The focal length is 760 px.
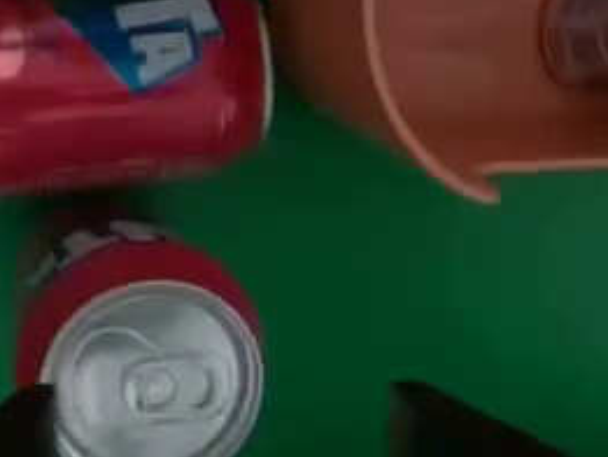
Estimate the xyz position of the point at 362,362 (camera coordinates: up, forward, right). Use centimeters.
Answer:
(-5.8, 33.6, 2.4)

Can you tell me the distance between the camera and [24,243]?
269 mm

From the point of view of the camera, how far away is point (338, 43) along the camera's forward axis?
0.679 ft

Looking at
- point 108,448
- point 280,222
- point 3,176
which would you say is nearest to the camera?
point 108,448

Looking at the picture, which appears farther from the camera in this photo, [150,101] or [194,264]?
[150,101]

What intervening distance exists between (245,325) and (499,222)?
7.56 inches

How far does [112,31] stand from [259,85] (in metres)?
0.048

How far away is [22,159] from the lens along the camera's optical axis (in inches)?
8.54

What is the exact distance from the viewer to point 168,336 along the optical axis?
0.174m

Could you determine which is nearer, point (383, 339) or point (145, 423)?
point (145, 423)

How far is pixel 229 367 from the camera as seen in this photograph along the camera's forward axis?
0.594 ft

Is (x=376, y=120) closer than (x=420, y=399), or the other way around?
(x=420, y=399)

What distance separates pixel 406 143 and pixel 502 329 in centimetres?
19.0

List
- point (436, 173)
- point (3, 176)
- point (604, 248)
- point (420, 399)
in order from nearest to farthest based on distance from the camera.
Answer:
point (420, 399) < point (436, 173) < point (3, 176) < point (604, 248)

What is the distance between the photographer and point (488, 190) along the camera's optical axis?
208mm

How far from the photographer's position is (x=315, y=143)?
0.311 meters

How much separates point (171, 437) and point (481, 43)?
0.219 metres

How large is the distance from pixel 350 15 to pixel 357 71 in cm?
1.4

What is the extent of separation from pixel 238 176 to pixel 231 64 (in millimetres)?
76

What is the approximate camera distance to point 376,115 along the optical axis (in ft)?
0.656

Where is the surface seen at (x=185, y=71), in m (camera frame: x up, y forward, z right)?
(0.047, 0.225, -0.036)

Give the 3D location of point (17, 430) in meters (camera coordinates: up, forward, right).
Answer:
(-0.023, 0.081, -0.033)

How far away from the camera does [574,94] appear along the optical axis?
0.335m
